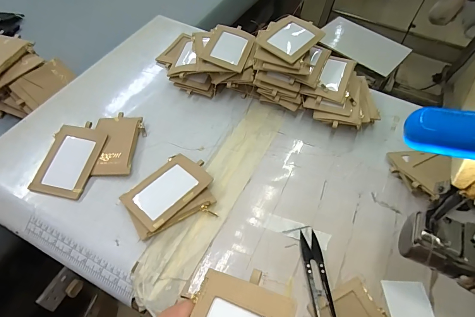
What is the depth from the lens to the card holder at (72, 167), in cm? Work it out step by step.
Edge pixels: (85, 127), (53, 196)
Real size across the line of sight ≈ 11.1 cm
Size in the image = √((85 − 53)² + (196 − 127)²) = 76 px
Focal length ≈ 300 px
Depth = focal length × real size / size in the image = 300 × 11.1 / 76 = 43.8 cm
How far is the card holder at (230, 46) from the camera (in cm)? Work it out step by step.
Edge pixels: (209, 38), (249, 56)
Real size across the line of sight ≈ 7.5 cm
Size in the image = √((249 − 209)² + (56 − 38)²) = 44 px
Depth = focal length × real size / size in the image = 300 × 7.5 / 44 = 51.1 cm
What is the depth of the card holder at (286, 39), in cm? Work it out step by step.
Edge pixels: (273, 54), (309, 21)
Real size across the line of sight ≈ 7.9 cm
Size in the image = √((309 − 273)² + (54 − 21)²) = 49 px
Depth = focal length × real size / size in the image = 300 × 7.9 / 49 = 48.4 cm
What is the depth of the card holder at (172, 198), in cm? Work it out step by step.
Edge pixels: (135, 216), (197, 163)
Real size across the line of sight ≈ 11.3 cm
Size in the image = √((197 − 135)² + (216 − 163)²) = 82 px
Depth = focal length × real size / size in the image = 300 × 11.3 / 82 = 41.3 cm
